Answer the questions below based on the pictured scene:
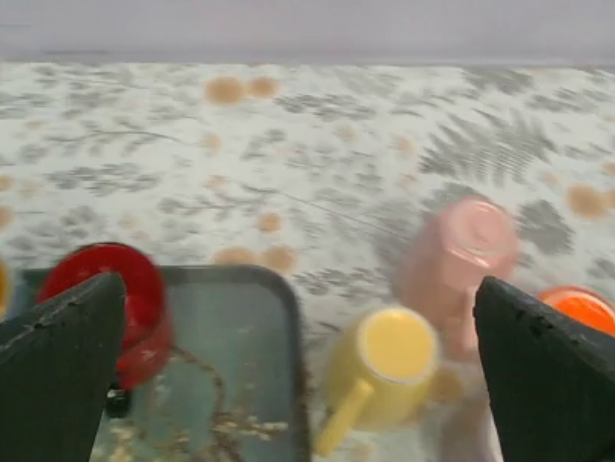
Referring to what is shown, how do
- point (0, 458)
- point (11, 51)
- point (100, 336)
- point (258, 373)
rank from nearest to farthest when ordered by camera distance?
point (0, 458), point (100, 336), point (258, 373), point (11, 51)

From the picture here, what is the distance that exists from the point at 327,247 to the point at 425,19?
0.892 ft

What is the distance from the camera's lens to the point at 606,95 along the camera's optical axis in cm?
67.6

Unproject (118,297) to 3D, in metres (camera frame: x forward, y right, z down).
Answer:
(0.145, -0.046, 0.016)

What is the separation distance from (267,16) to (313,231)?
0.23 metres

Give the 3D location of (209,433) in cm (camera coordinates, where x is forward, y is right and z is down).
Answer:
(46.1, -7.5, 15.5)

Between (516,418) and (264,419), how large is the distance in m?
0.38

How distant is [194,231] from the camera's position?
54.6 centimetres

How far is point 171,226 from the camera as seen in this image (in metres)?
0.55

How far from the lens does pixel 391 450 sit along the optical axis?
475 millimetres

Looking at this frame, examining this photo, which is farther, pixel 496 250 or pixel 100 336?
pixel 496 250

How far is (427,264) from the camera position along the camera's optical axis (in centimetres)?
46.8

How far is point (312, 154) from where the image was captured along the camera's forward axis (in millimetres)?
598

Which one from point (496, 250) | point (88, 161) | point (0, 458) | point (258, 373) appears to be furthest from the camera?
point (88, 161)

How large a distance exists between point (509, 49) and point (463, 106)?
9.9cm

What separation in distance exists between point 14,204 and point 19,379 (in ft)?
1.64

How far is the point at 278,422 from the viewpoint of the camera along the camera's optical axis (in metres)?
0.47

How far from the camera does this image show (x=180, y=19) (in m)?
0.60

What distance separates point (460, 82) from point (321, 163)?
19.8 cm

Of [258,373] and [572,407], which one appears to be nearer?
[572,407]

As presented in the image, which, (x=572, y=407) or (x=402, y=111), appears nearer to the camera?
(x=572, y=407)

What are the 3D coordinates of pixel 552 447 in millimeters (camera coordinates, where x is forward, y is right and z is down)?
(103, 42, 37)

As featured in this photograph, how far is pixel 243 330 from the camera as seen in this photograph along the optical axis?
0.50m
